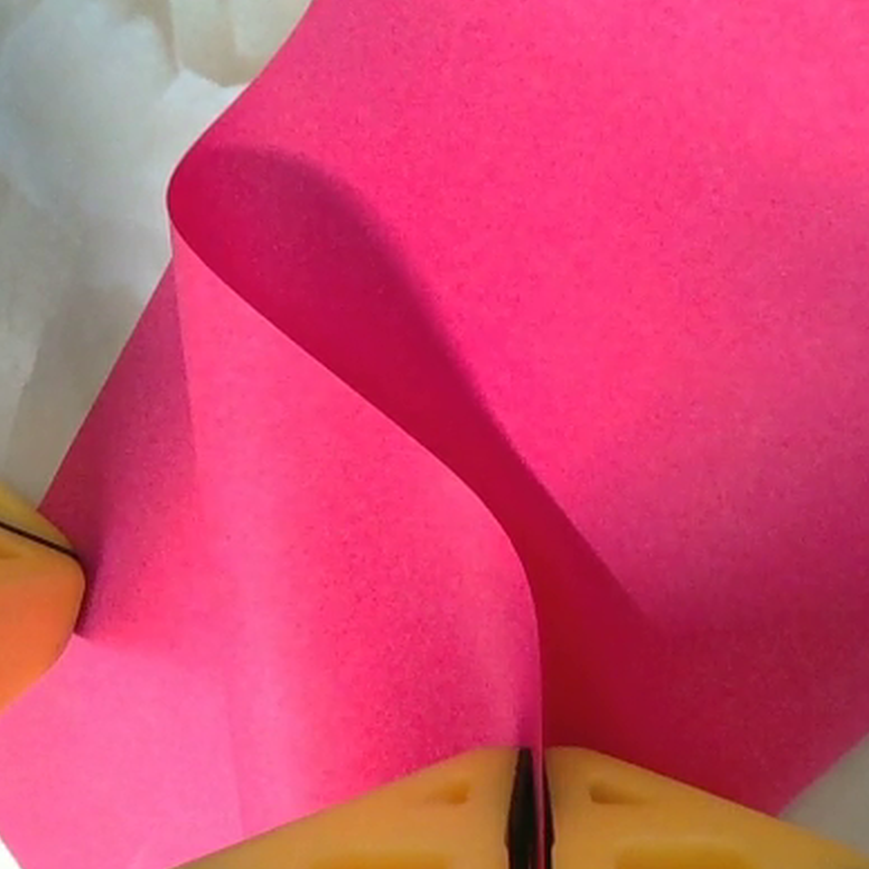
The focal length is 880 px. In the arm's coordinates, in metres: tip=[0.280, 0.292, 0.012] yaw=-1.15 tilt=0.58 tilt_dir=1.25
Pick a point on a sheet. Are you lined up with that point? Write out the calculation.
Sheet: at (778, 312)
Going straight down, the gripper lands at: (542, 781)
Offset right in the image ≈ 0.024 m
Offset up in the image ≈ 0.049 m
Image right, in the arm's axes = (cos(yaw), sin(yaw)) = (cos(-1.15), sin(-1.15)) = (0.408, -0.913)
Image up, in the arm's axes = (-sin(yaw), cos(yaw)) = (0.913, 0.408)
Move = offset right × image right + offset up × image up = 0.024 × (0.408, -0.913) + 0.049 × (0.913, 0.408) = (0.055, -0.002) m
Goal = tip + move = (0.280, 0.292) + (0.055, -0.002) = (0.335, 0.290) m
Distance to move = √(0.055² + (-0.002)²) = 0.055 m
Lined up (within 0.02 m)? 0.055 ≥ 0.02, so no
